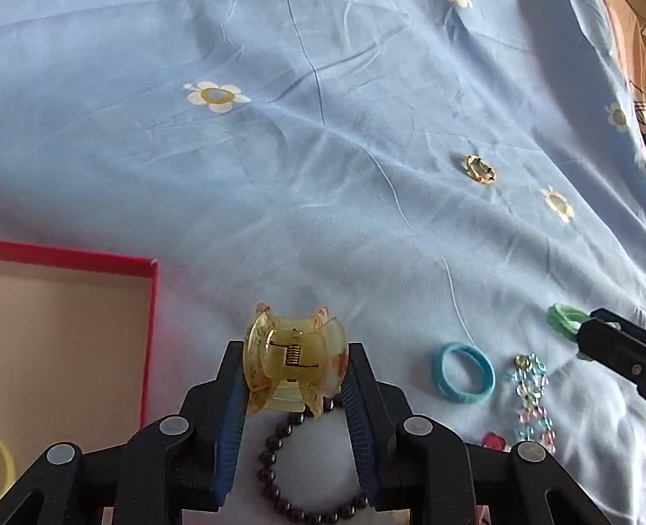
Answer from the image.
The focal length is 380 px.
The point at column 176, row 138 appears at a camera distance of 22.5 centimeters.
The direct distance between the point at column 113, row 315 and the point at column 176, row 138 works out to 12.3 centimeters.
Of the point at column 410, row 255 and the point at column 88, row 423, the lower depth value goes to the point at column 88, row 423.
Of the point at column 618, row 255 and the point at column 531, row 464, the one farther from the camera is the point at column 618, row 255.
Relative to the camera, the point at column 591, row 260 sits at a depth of 29.3 centimeters.
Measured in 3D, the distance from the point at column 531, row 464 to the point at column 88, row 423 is 16.2 centimeters.
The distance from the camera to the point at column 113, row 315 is 16.1 centimeters.
